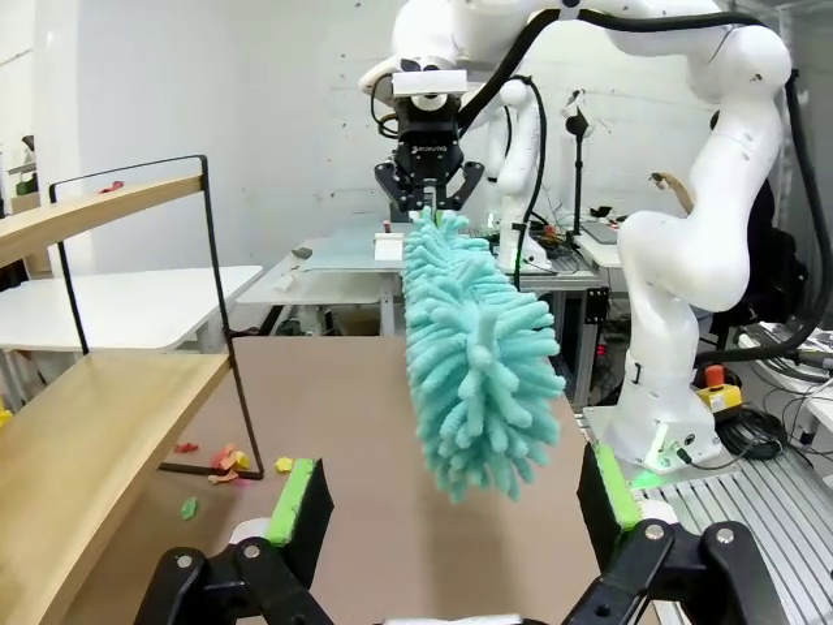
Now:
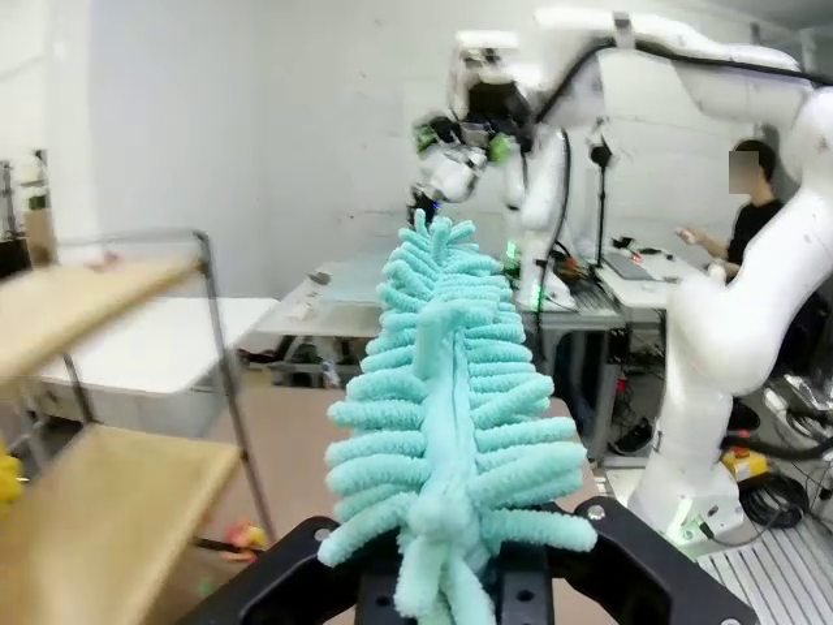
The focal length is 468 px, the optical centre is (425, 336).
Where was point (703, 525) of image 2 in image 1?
[680, 451]
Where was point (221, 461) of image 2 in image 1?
[212, 365]
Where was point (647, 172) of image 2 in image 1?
[624, 144]
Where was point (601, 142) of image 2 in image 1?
[577, 112]
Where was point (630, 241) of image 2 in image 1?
[608, 210]
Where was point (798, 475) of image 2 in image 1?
[775, 411]
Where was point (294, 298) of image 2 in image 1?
[279, 271]
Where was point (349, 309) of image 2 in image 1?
[333, 276]
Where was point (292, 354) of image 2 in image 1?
[276, 330]
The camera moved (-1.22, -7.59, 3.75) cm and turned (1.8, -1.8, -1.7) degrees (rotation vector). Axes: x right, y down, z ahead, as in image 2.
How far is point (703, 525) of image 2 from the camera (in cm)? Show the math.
In image 1: (680, 451)
Lens distortion: too large to triangulate
Depth by eye: about 59.5 cm
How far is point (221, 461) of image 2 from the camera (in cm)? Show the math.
In image 1: (212, 365)
Lens distortion: too large to triangulate
Depth by eye: about 38.7 cm
